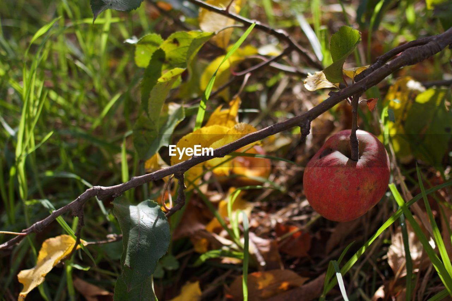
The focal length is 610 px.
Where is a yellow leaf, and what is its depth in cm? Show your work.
Location: (400, 111)
Edges: (398, 158), (404, 76)
Apparent size = √((404 − 398)² + (158 − 76)²) = 82 px
Physical size ≈ 7.8 cm
Distance from the camera = focal length × physical size / apparent size = 610 × 7.8 / 82 = 58.0 cm
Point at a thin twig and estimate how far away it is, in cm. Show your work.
Location: (243, 74)
Edges: (189, 104), (288, 49)
Apparent size = √((288 − 189)² + (104 − 49)²) = 113 px
Physical size ≈ 11.2 cm
Distance from the camera = focal length × physical size / apparent size = 610 × 11.2 / 113 = 60.5 cm
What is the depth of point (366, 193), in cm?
45.3
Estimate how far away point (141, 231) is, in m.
0.455
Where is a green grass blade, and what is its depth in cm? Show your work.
Location: (214, 77)
Edges: (194, 130), (253, 23)
Apparent size = √((253 − 194)² + (130 − 23)²) = 122 px
Physical size ≈ 10.4 cm
Distance from the camera = focal length × physical size / apparent size = 610 × 10.4 / 122 = 52.0 cm
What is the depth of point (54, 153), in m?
0.740
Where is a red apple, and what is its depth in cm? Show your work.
Location: (347, 176)
Edges: (316, 211), (379, 140)
Apparent size = √((379 − 316)² + (211 − 140)²) = 95 px
Physical size ≈ 7.0 cm
Distance from the camera = focal length × physical size / apparent size = 610 × 7.0 / 95 = 44.9 cm
